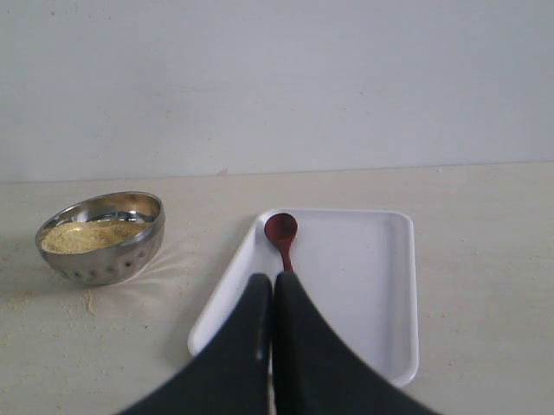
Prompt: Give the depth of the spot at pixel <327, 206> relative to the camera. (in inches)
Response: Approximately 23.5 in.

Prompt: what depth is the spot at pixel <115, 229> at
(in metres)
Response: 0.523 m, roughly.

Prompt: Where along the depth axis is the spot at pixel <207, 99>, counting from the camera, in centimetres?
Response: It's 67.3 cm away.

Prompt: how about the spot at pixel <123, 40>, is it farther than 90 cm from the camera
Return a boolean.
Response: False

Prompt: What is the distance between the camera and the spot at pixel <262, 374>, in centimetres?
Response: It's 7.1 cm away.

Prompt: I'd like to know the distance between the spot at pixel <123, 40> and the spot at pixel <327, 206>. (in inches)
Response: About 15.5 in, straight-line.

